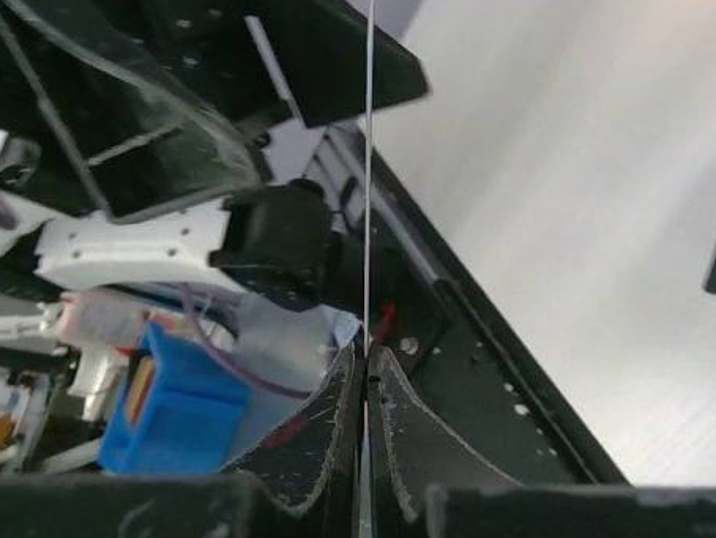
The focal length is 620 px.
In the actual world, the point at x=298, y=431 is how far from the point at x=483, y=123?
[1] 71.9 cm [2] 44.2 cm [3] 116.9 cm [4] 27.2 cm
[2] 44.2 cm
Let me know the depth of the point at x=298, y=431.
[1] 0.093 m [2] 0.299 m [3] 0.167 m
[1] 0.093 m
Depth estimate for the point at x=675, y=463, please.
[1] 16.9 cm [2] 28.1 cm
[2] 28.1 cm
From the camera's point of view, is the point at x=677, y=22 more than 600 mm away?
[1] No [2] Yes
[1] No
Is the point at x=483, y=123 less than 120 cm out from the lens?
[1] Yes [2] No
[1] Yes
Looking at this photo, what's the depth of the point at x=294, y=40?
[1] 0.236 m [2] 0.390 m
[1] 0.236 m
